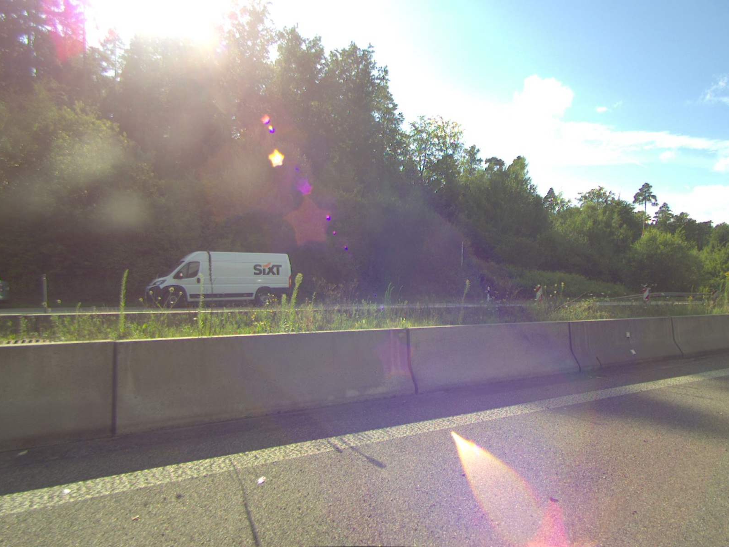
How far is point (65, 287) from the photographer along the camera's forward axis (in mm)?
22197

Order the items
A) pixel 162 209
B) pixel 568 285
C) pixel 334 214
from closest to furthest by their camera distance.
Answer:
pixel 162 209 → pixel 334 214 → pixel 568 285

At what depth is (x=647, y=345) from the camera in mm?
9152

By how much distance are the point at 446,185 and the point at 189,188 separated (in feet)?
146

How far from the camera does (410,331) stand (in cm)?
615

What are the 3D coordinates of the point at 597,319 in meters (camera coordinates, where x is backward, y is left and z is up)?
(-8.43, -4.38, -0.83)

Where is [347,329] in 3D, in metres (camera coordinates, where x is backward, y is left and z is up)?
(-5.73, 0.22, -0.68)

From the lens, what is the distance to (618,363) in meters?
8.29

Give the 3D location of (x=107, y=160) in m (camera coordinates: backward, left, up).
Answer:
(-23.17, 13.22, 5.57)

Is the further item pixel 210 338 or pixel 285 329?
pixel 285 329

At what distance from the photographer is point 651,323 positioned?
9425 millimetres

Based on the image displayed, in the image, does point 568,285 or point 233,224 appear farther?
point 568,285

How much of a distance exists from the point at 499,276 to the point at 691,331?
3005cm

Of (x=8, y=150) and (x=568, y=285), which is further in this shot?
(x=568, y=285)

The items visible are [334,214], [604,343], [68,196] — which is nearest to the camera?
[604,343]

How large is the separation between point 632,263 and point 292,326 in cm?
5469

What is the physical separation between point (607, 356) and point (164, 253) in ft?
71.0

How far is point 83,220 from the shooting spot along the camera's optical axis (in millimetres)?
22665

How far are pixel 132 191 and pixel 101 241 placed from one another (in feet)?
11.2

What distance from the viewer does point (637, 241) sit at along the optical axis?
51.4 metres

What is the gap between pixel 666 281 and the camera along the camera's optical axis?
50841mm

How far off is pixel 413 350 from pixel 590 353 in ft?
12.7

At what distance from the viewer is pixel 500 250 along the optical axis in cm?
4575
